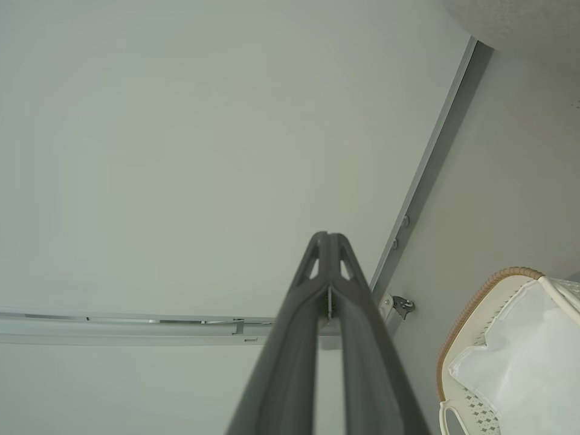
Input: What is the Euclidean distance between the spot at (x=507, y=368) and the spot at (x=328, y=133), in inches? Reply in plain English.
Output: It comes to 22.3 inches.
Input: Let me know the depth of the spot at (x=236, y=265). Measure in inches. Reply in plain English.
Output: Looks like 34.4 inches.
Input: From where this photo was taken, how far away is the spot at (x=328, y=133), in inches? Reply in plain English.
Output: Looks like 26.9 inches.
Input: Need to know the nearer one: the spot at (x=117, y=260) or the spot at (x=557, y=320). Reply in plain English.
Output: The spot at (x=557, y=320) is nearer.
Input: What's the range from the camera to the spot at (x=560, y=154), in inches? Reply in plain English.
Output: 17.5 inches or so.
Input: what is distance between the spot at (x=560, y=154) and the spot at (x=557, y=320)
Measure in inches. Reply in plain English.
Output: That's roughly 10.7 inches.
